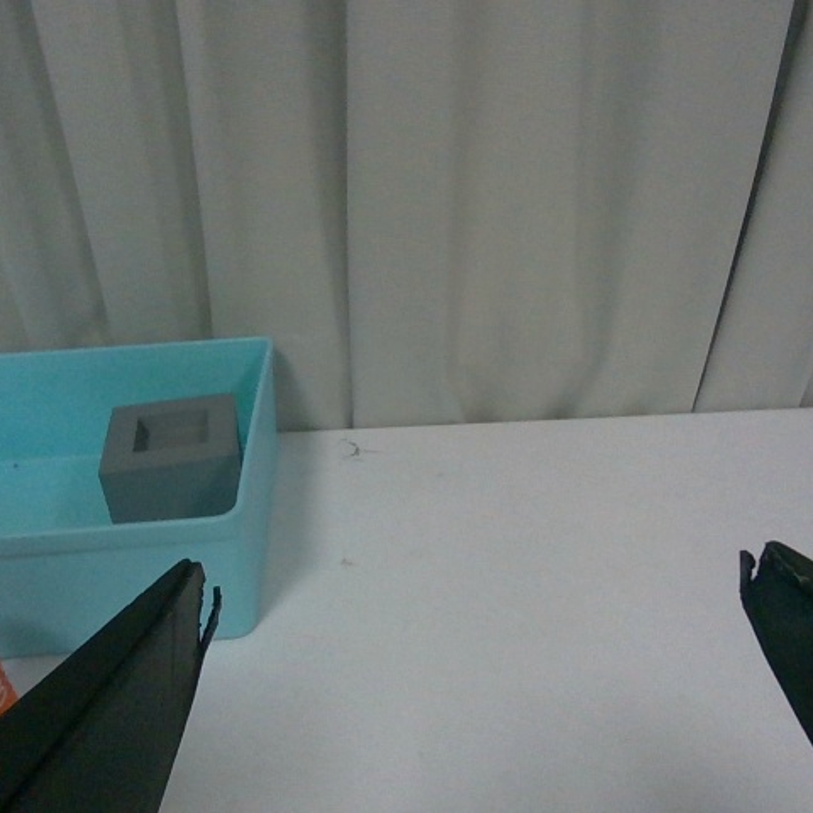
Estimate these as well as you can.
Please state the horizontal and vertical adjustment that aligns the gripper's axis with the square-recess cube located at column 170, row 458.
Shift 0.156 m to the left and 0.174 m down.
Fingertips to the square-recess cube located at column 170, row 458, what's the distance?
The square-recess cube located at column 170, row 458 is 0.372 m away.
